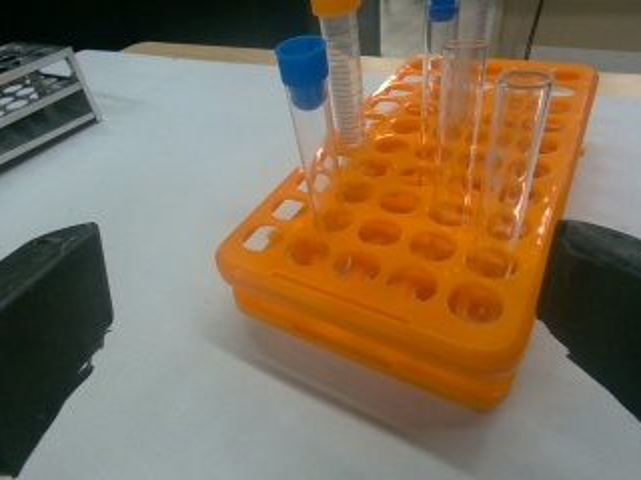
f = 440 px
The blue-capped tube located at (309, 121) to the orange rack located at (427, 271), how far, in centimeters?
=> 7.1 centimeters.
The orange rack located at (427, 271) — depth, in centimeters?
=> 16.7 centimeters.
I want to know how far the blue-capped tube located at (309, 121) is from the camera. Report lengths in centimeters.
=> 15.2 centimeters.
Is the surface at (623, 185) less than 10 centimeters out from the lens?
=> No.
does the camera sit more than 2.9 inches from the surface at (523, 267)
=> Yes.
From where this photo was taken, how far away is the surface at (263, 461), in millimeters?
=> 165 millimeters.
